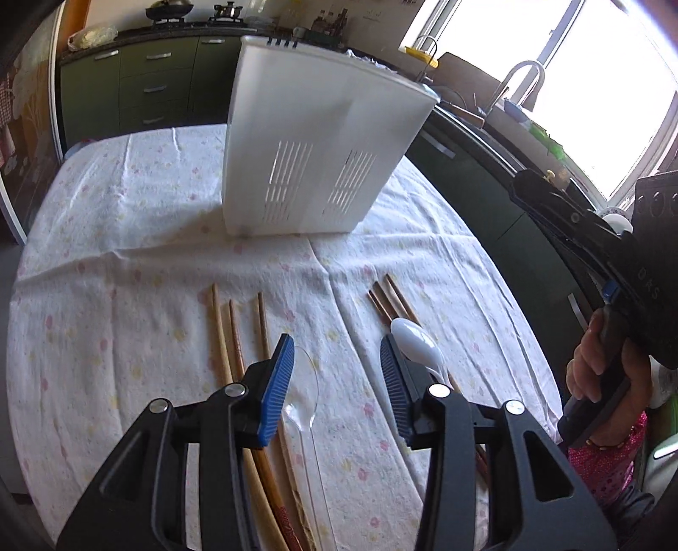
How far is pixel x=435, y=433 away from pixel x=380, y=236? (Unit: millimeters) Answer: 239 millimeters
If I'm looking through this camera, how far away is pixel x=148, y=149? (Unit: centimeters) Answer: 24.0 centimeters
